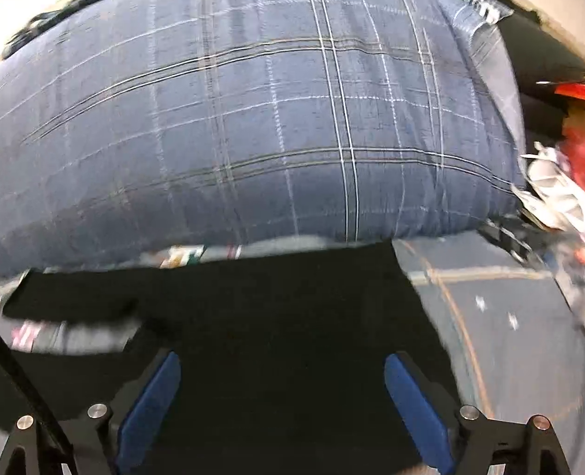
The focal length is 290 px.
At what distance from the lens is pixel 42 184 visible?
0.33 meters

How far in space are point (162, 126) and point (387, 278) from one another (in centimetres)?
33.0

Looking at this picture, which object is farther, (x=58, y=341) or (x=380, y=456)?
(x=58, y=341)

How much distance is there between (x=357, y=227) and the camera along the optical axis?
15.75 inches

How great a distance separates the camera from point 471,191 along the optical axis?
15.10 inches

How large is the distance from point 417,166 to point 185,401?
38.8 cm

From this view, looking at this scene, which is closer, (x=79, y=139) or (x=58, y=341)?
(x=58, y=341)

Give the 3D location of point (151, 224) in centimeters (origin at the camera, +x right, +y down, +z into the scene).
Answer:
(-20.1, -2.3, 37.6)

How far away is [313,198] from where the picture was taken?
37.4 centimetres

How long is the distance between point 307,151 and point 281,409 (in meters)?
0.29

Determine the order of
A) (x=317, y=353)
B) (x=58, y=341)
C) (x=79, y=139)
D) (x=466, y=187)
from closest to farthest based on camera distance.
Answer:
(x=317, y=353) < (x=58, y=341) < (x=79, y=139) < (x=466, y=187)

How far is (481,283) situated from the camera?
29.0 cm

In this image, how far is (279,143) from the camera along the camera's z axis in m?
0.35

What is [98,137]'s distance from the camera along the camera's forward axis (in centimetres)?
32.3

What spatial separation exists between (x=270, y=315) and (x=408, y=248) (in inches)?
8.78

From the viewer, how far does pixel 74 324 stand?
0.26 m

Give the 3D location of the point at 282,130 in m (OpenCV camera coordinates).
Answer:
(-0.011, -0.135, 0.343)
